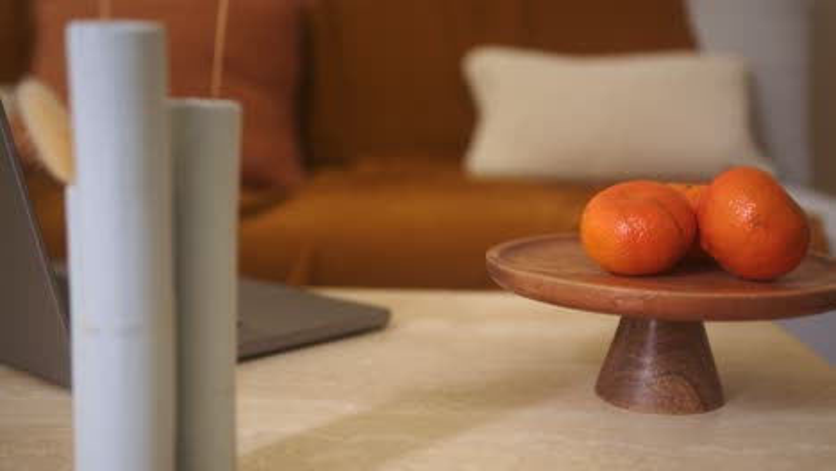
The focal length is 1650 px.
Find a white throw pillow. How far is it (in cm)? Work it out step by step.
Position in the image: (608, 115)
Endpoints: (479, 111), (747, 118)
Apparent size = sqrt((747 - 479)^2 + (118 - 111)^2) = 268 px
True size ≈ 41.2 cm
Distance = focal length * true size / apparent size = 1650 * 41.2 / 268 = 253.7 cm
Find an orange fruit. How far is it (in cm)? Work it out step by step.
Position in the image: (638, 227)
Endpoints: (581, 232), (695, 223)
Apparent size = sqrt((695 - 581)^2 + (232 - 223)^2) = 114 px
True size ≈ 7.7 cm
Distance = focal length * true size / apparent size = 1650 * 7.7 / 114 = 111.4 cm
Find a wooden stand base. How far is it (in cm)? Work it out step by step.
Position in the image: (660, 368)
Endpoints: (604, 361), (718, 377)
Apparent size = sqrt((718 - 604)^2 + (377 - 361)^2) = 115 px
True size ≈ 7.7 cm
Distance = focal length * true size / apparent size = 1650 * 7.7 / 115 = 110.5 cm
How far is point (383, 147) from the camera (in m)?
2.77
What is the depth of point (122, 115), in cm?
82.6
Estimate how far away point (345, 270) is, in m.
2.16
